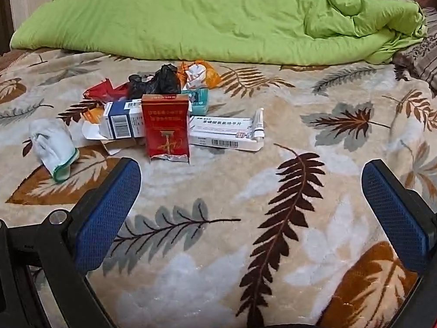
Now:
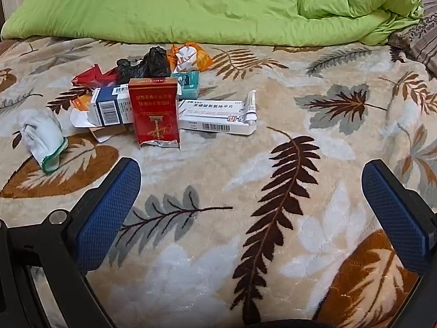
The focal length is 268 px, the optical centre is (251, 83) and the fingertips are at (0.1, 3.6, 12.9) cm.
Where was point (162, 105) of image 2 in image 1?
[173, 120]
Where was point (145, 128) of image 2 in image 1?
[155, 142]
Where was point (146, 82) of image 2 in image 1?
[158, 99]
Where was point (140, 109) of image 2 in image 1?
[152, 124]
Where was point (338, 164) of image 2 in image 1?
[342, 180]
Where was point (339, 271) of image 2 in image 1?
[342, 280]
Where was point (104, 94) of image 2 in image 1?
[116, 108]
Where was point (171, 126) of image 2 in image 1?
[181, 141]
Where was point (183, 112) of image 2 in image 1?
[193, 127]
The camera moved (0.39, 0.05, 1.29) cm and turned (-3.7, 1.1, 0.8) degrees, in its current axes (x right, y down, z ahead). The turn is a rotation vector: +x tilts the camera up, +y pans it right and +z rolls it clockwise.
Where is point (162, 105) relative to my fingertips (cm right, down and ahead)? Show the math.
Match in image 1: (173, 120)
Lens distortion: small
Corrected for the turn = (173, 120) rotated by (3.7, -1.1, -0.8) degrees = (168, 104)
Disparity in x = 168 - 162 = 6 px, too small to triangulate
Depth: about 28.4 cm
Right of the camera: about -9.8 cm
Down from the camera: about 2.4 cm
Offset = (right, down, depth) - fingertips = (-9.8, 2.4, 28.4) - (0.1, 3.6, 12.9) = (-9.9, -1.2, 15.5) cm
Between the fingers? no
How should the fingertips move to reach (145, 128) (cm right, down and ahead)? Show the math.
Match in image 1: (155, 142)
Lens distortion: small
Corrected for the turn = (155, 142) rotated by (3.7, -1.1, -0.8) degrees = (151, 126)
Disparity in x = 151 - 145 = 6 px, too small to triangulate
Depth: about 29.1 cm
Right of the camera: about -12.4 cm
Down from the camera: about 5.2 cm
Offset = (right, down, depth) - fingertips = (-12.4, 5.2, 29.1) - (0.1, 3.6, 12.9) = (-12.5, 1.6, 16.2) cm
Between the fingers? no
